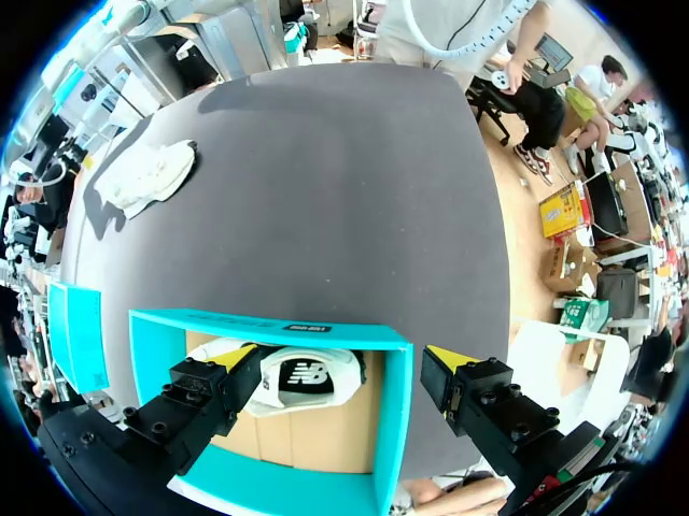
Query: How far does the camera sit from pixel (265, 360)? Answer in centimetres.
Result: 24.0 centimetres
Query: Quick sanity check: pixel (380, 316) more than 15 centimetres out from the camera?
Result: yep
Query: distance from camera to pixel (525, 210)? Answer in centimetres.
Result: 112.1 centimetres
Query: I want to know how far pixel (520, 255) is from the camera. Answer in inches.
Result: 42.2 inches
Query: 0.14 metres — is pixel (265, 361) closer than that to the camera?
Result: nope
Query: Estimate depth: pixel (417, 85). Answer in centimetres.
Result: 41.3 centimetres
